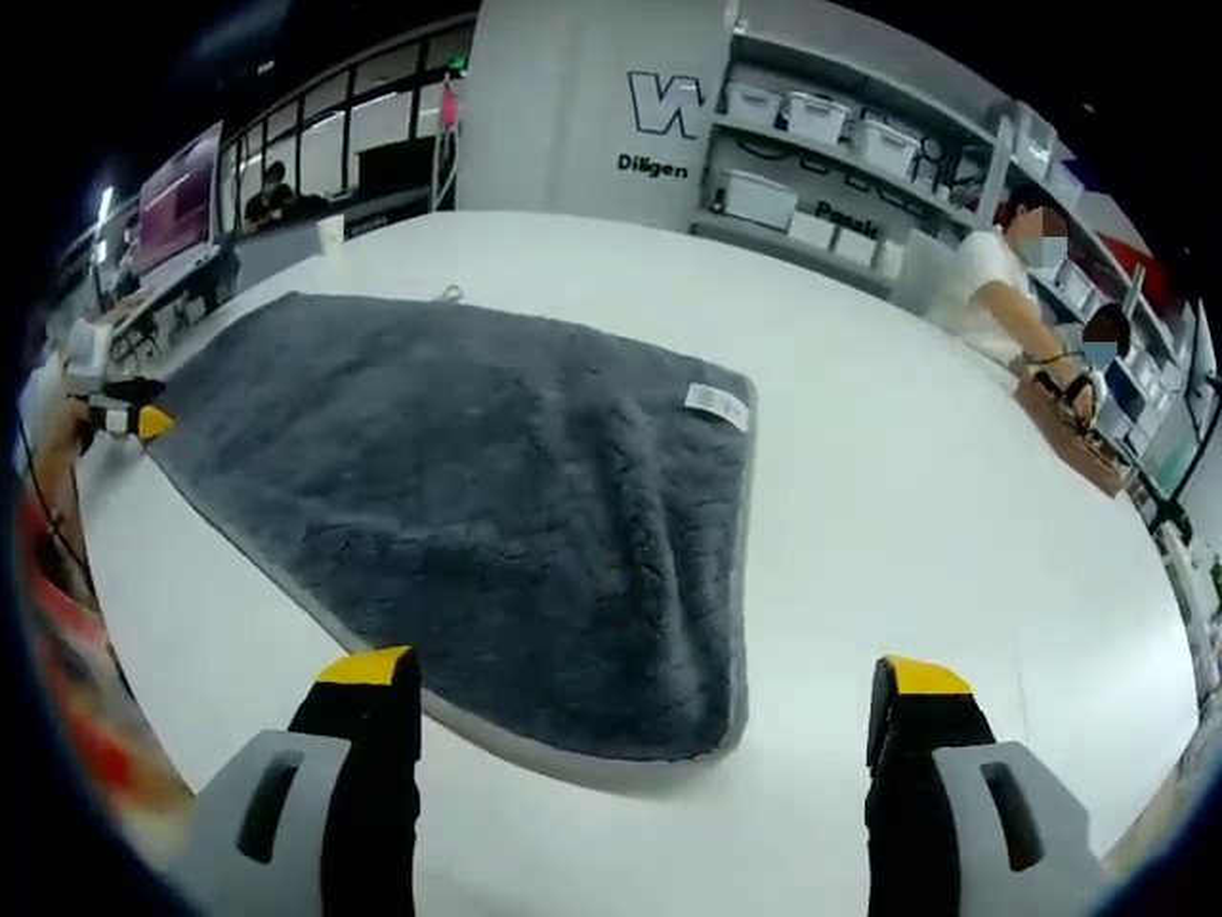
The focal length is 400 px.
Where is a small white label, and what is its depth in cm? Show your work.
Position in the image: (707, 400)
Endpoints: (687, 391), (749, 417)
Apparent span = √((749 - 687)² + (417 - 391)²) = 67 px
True span ≈ 5.2 cm
Depth = focal length × true span / apparent span = 400 × 5.2 / 67 = 31.0 cm
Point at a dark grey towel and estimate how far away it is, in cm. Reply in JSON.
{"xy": [493, 491], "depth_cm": 21.6}
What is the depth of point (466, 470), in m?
0.225
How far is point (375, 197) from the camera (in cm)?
167.4
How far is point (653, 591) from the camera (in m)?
0.175
